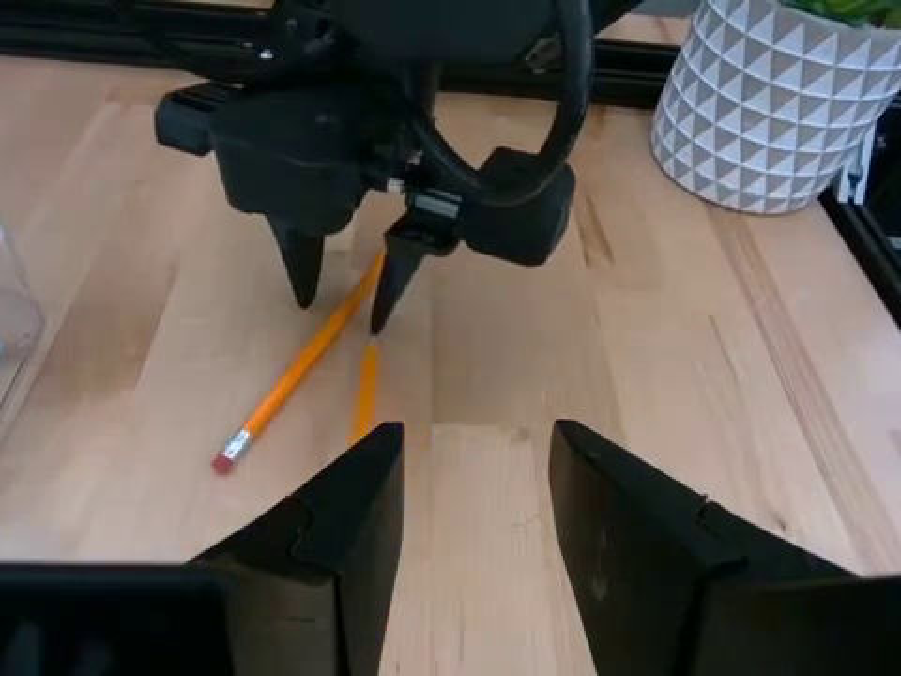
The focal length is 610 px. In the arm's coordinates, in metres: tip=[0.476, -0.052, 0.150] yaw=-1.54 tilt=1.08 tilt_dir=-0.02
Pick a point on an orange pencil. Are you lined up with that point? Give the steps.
Orange pencil: at (226, 459)
Where the gripper would land if it went straight down: (419, 670)
Error right in the picture ~ -0.085 m
Error up in the picture ~ 0.081 m
Picture right, in the arm's axes = (cos(yaw), sin(yaw)) = (cos(-1.54), sin(-1.54)) = (0.031, -1.000)
Picture up, in the arm's axes = (-sin(yaw), cos(yaw)) = (1.000, 0.031)
Move = error right * picture right + error up * picture up = -0.085 * (0.031, -1.000) + 0.081 * (1.000, 0.031) = (0.078, 0.088) m
Target = tip + move = (0.476, -0.052) + (0.078, 0.088) = (0.554, 0.036) m
Length of the move = sqrt(0.078**2 + 0.088**2) = 0.118 m
Lined up (within 0.02 m)? 0.118 >= 0.02, so no
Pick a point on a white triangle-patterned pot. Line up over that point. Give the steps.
White triangle-patterned pot: at (785, 83)
Where the gripper would land if it went straight down: (419, 670)
Error right in the picture ~ 0.200 m
Error up in the picture ~ 0.279 m
Picture right, in the arm's axes = (cos(yaw), sin(yaw)) = (cos(-1.54), sin(-1.54)) = (0.031, -1.000)
Picture up, in the arm's axes = (-sin(yaw), cos(yaw)) = (1.000, 0.031)
Move = error right * picture right + error up * picture up = 0.200 * (0.031, -1.000) + 0.279 * (1.000, 0.031) = (0.285, -0.191) m
Target = tip + move = (0.476, -0.052) + (0.285, -0.191) = (0.761, -0.243) m
Length of the move = sqrt(0.285**2 + (-0.191)**2) = 0.343 m
Lined up before moving (within 0.02 m)? 0.343 >= 0.02, so no
